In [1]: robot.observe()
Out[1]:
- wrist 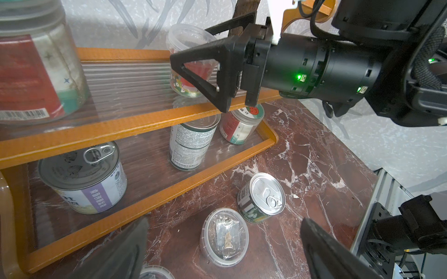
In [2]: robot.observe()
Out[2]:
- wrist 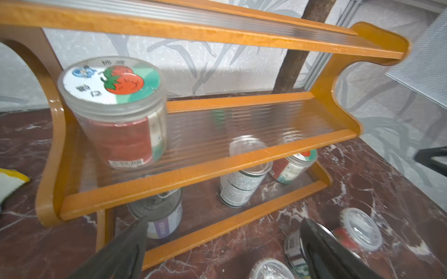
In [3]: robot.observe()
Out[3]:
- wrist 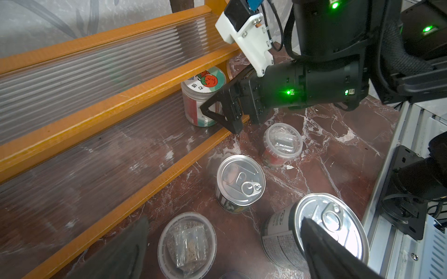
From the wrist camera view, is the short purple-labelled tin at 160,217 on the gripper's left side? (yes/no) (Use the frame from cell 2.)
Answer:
Yes.
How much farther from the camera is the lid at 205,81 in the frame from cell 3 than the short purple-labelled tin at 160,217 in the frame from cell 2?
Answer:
7.6 centimeters.
